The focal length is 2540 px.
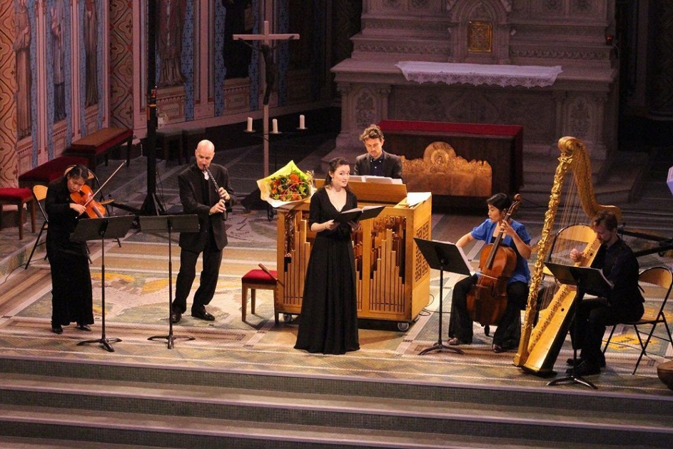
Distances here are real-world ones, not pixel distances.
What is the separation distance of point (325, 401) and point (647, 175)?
51.2 feet

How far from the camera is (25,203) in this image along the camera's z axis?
25.3 metres

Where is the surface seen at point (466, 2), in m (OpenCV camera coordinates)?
(1.58, -2.68, 30.66)

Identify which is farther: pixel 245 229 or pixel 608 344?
pixel 245 229

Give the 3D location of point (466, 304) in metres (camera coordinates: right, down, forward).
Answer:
(0.93, 0.57, 18.14)

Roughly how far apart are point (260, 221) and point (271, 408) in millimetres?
10145

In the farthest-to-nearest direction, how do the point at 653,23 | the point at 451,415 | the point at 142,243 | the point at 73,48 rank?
the point at 653,23
the point at 73,48
the point at 142,243
the point at 451,415

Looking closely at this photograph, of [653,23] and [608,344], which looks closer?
[608,344]

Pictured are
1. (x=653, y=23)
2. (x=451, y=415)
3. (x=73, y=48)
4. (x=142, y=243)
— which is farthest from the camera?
(x=653, y=23)

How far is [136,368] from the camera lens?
1750 centimetres

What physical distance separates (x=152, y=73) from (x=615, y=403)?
8.82 m

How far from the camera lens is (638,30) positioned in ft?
119

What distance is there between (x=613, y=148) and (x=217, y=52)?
6.00 meters

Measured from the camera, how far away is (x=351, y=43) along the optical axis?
3906cm

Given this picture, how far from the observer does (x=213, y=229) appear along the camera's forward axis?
1925cm

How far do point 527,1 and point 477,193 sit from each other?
4.03 metres

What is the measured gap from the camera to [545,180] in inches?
1154

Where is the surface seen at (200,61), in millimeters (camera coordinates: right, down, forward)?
(-1838, -2207, 34375)

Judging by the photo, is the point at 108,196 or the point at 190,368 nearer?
the point at 190,368

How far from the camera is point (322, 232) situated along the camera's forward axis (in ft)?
58.4

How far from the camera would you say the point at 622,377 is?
17234 mm

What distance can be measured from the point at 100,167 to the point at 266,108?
426 cm

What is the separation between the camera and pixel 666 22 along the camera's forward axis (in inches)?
1419
